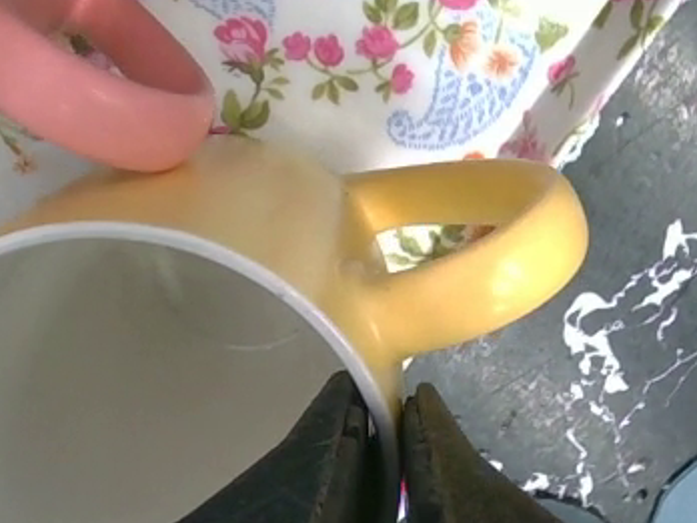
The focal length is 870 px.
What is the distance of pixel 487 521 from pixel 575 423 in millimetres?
165

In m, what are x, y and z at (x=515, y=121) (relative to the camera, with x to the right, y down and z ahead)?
(0.041, -0.034, 0.211)

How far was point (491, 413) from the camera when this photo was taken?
0.240 metres

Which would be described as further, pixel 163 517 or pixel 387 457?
pixel 163 517

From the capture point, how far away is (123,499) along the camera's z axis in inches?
6.54

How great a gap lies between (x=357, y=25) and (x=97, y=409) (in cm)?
10.5

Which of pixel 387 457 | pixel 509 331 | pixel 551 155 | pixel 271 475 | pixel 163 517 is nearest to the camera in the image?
pixel 271 475

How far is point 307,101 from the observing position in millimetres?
213

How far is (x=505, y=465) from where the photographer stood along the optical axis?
0.245m

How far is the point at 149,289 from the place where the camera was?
0.212 m

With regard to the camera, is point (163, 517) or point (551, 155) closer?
point (163, 517)

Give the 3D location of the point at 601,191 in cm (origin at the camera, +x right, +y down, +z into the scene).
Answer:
(6.5, -1.8, 21.8)

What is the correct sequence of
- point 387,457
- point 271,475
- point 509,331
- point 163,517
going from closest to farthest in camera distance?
point 271,475 < point 387,457 < point 163,517 < point 509,331

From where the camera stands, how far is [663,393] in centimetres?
23.4

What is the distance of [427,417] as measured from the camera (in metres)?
0.120

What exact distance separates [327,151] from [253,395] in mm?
63

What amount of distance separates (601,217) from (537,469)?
0.249ft

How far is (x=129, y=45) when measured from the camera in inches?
6.54

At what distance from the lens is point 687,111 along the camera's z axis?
210 mm

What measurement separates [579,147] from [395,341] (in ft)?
0.349

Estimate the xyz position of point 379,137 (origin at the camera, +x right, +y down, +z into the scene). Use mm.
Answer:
(8, -30, 215)

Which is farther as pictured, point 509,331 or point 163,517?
point 509,331

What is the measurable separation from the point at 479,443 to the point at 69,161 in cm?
13.4
